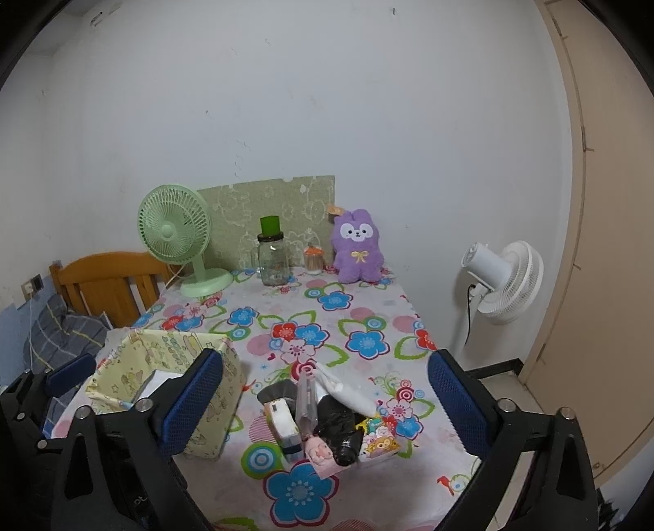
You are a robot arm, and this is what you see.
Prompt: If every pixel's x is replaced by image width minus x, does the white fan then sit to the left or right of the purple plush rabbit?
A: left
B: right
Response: A

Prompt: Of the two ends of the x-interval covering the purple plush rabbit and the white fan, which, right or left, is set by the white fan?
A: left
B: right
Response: B

